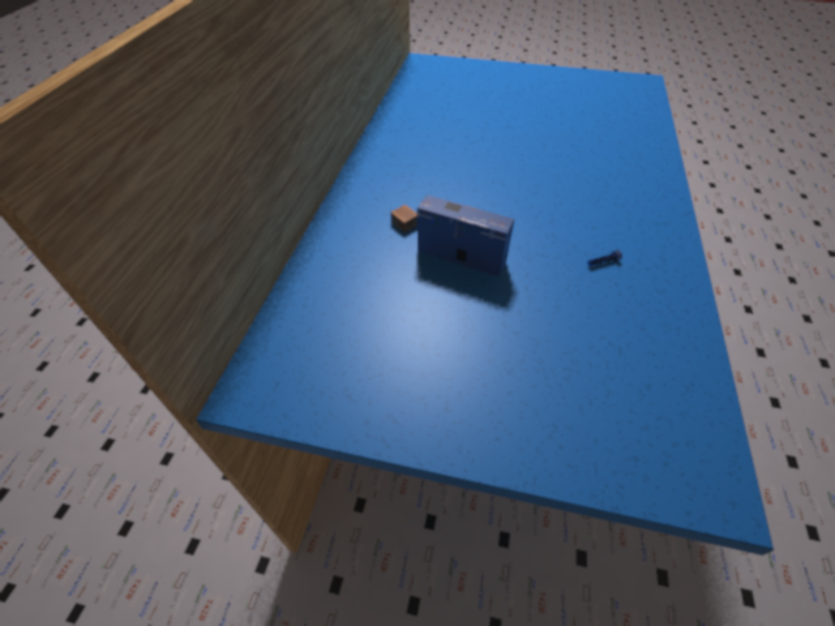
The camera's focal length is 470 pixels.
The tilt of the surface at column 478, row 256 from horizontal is 90 deg.
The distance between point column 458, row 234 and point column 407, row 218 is 14.9 centimetres.
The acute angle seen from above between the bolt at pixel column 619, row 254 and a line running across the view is 20 deg.
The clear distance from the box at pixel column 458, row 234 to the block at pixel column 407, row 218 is 4.2 centimetres.
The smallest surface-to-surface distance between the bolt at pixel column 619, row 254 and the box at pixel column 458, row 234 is 15.1 centimetres.
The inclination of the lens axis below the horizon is 50 deg.
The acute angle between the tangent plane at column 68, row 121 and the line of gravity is 0 deg.
